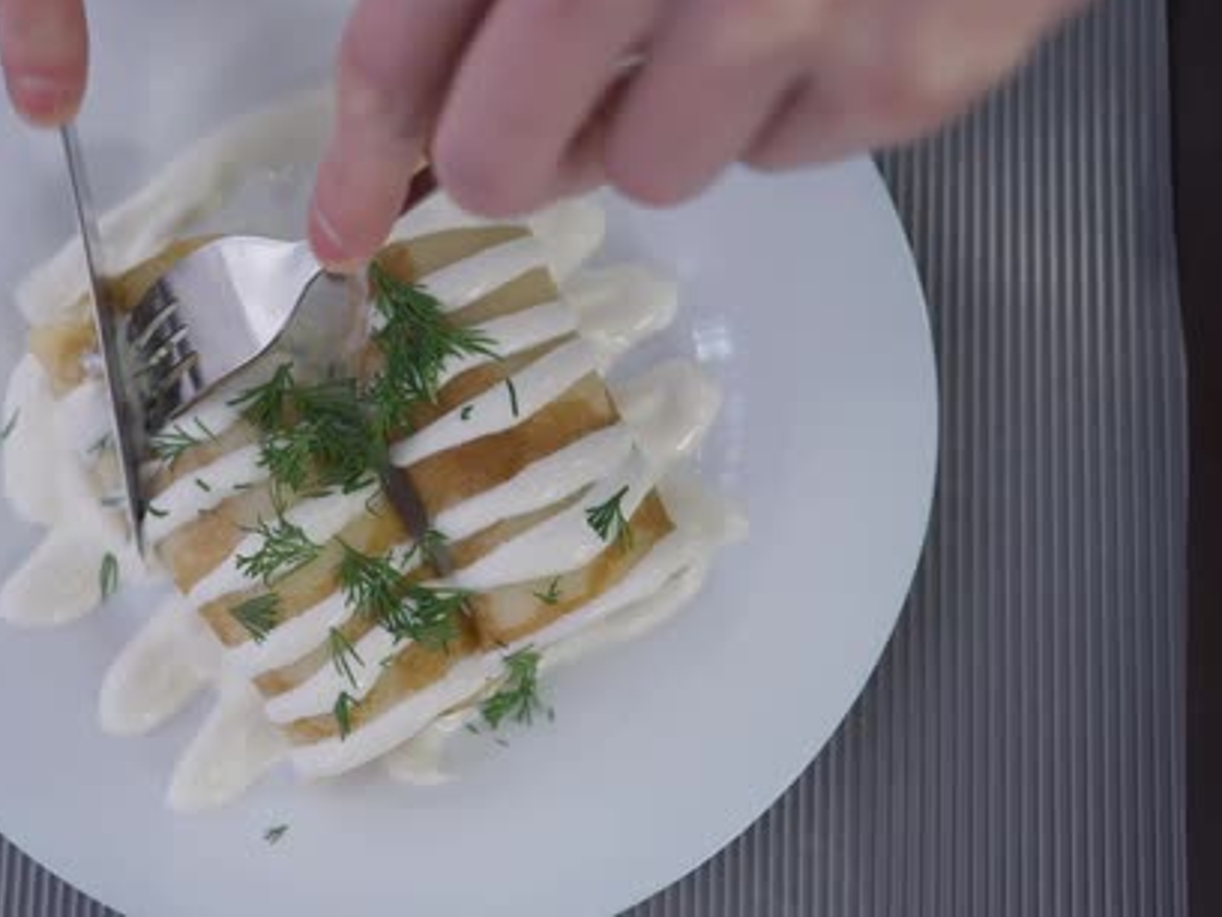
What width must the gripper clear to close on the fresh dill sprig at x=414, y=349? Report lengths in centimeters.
About 2.5 cm across.
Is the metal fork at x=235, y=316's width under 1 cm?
No.
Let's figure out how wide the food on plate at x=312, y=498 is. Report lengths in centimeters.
Around 15.4 cm across.
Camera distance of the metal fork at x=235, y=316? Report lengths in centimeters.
Estimated at 44.5 cm.
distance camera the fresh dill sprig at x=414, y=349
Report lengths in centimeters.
It's about 44.8 cm away.
